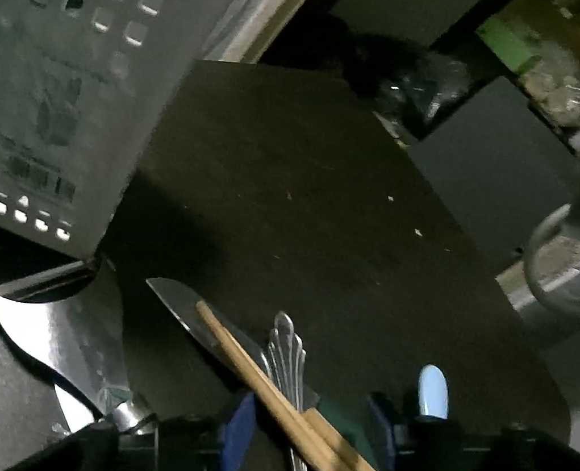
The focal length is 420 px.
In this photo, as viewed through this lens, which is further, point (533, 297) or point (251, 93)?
point (533, 297)

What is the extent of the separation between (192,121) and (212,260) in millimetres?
104

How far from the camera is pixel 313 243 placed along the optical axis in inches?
9.99

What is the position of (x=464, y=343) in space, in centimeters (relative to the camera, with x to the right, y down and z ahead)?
(13.4, 8.0, 29.7)

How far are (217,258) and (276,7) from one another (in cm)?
79.6

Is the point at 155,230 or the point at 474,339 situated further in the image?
the point at 474,339

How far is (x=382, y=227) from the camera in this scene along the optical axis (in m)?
0.317

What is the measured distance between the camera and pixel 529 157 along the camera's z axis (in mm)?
877

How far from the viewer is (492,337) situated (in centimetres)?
33.5

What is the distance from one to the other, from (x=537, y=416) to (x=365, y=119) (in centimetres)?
34.4

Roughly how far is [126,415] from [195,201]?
12.2 centimetres

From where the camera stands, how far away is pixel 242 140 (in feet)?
0.900

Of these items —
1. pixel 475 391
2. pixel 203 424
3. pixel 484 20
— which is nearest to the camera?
pixel 203 424

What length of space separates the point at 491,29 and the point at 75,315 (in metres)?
1.933

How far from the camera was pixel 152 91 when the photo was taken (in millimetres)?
116

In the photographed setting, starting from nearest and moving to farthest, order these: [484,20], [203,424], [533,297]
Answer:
[203,424] < [533,297] < [484,20]

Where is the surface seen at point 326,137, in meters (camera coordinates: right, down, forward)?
(0.030, -0.084, 0.353)

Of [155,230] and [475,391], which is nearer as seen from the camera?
[155,230]

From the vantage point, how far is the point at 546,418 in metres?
0.322

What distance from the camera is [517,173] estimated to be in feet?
2.957

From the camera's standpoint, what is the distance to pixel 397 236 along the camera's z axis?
324 mm

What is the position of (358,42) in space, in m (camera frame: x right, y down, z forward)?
(0.270, -0.814, 1.622)

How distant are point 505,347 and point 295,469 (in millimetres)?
285
